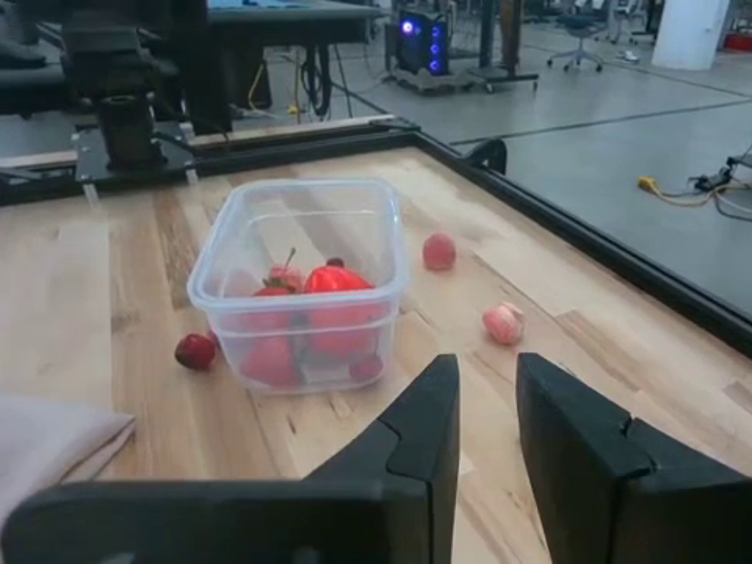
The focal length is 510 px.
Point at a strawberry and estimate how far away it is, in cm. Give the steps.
Pixel: (268, 362)
Opposite edges: (243, 362), (295, 362)
Apparent size = 295 - 243 = 52 px
Real size ≈ 3.0 cm
Depth = focal length · real size / apparent size = 510 · 3.0 / 52 = 29.4 cm
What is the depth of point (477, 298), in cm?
42.7
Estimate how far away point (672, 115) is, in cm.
422.5
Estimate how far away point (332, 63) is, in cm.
516.8
